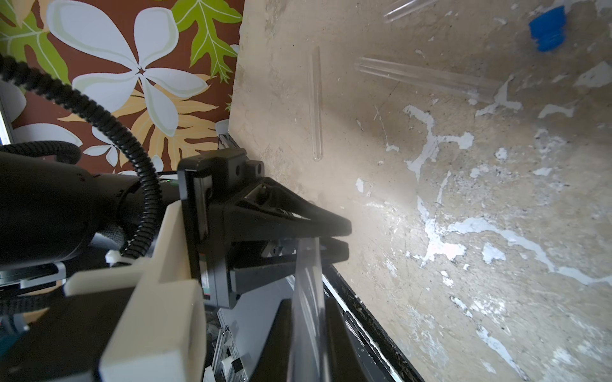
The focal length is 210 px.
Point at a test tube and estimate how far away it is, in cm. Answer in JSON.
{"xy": [477, 88], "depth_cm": 17.9}
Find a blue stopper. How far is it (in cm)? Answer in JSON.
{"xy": [547, 25], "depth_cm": 13.9}
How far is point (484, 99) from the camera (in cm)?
17.7
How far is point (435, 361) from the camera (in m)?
0.223
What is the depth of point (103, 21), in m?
0.408
